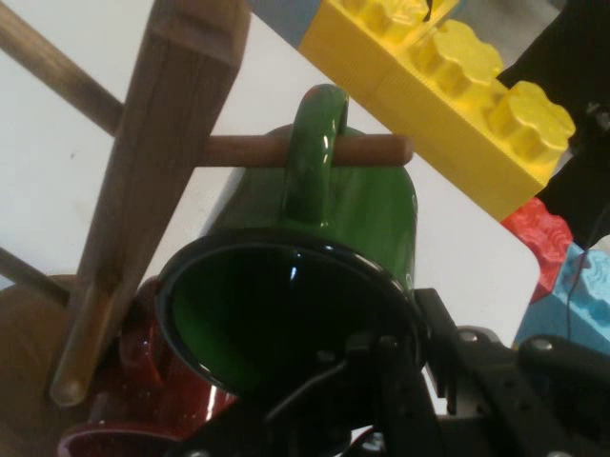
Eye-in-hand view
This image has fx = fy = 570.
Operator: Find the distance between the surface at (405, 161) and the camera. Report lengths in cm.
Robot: It's 16 centimeters away.
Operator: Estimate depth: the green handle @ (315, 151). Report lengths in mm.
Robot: About 150 millimeters from the camera.
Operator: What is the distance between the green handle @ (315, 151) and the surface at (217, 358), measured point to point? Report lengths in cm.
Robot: Somewhere around 9 centimeters.
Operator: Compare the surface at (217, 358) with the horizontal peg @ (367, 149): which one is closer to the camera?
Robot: Looks like the horizontal peg @ (367, 149).
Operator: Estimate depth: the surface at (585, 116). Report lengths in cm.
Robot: Looks like 99 centimeters.
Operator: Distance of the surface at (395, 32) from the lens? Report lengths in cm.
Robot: It's about 86 centimeters away.
